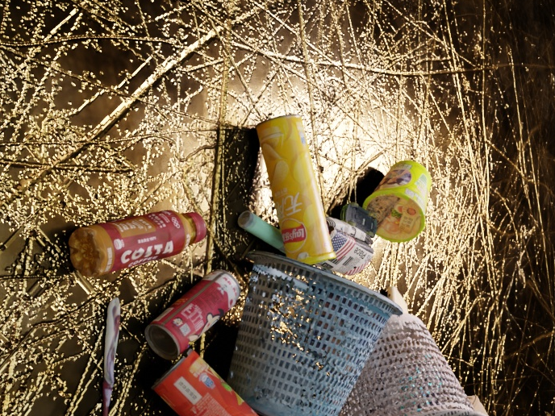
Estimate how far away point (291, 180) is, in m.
1.026
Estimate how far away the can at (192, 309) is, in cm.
93.5
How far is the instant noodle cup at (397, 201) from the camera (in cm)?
130.5
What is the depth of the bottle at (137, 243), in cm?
87.0
